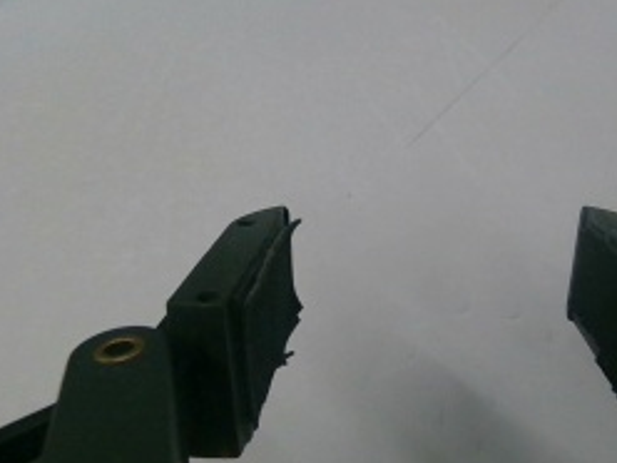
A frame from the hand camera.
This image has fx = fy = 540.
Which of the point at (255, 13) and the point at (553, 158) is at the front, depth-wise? point at (553, 158)
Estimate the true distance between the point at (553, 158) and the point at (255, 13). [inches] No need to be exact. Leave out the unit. 6
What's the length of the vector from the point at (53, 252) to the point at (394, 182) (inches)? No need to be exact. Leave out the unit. 5
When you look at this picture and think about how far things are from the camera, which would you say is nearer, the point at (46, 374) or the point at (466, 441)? point at (466, 441)
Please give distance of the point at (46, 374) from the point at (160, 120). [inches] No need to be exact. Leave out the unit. 4
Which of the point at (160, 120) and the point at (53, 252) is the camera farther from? point at (160, 120)
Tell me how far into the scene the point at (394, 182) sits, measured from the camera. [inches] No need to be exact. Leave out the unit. 7
